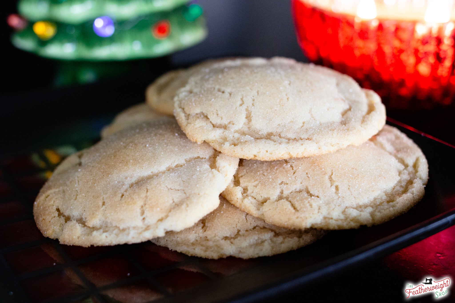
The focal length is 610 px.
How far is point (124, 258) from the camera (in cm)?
23.9
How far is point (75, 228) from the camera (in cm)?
24.1
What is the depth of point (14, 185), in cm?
28.7
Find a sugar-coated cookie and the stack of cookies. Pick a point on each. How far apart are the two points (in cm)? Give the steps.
Sugar-coated cookie: pixel (276, 108), depth ≈ 25.8 cm
Stack of cookies: pixel (235, 164), depth ≈ 25.3 cm
Gap in the image plane ≈ 2.9 cm
Depth gap = 25.8 − 25.3 = 0.5 cm
Distance = √(gap in the image plane² + depth gap²) = √(2.9² + 0.5²) = 2.9 cm
